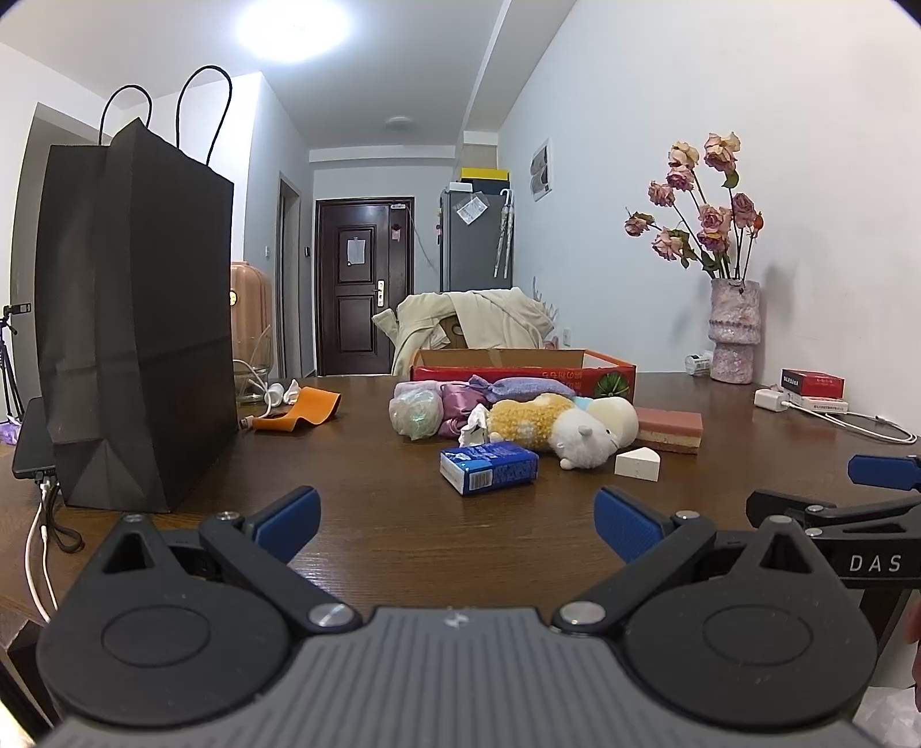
### Measure the blue pack at (503,463) for me, longest side.
a) 3 inches
b) 7 inches
a)

### Need to know the nearer one: the blue pack at (503,463) or the purple cloth at (459,398).
a) the purple cloth
b) the blue pack
b)

### distance from camera to the dark paper bag at (132,253)?
a) 20 inches
b) 2 inches
c) 5 inches
d) 10 inches
d)

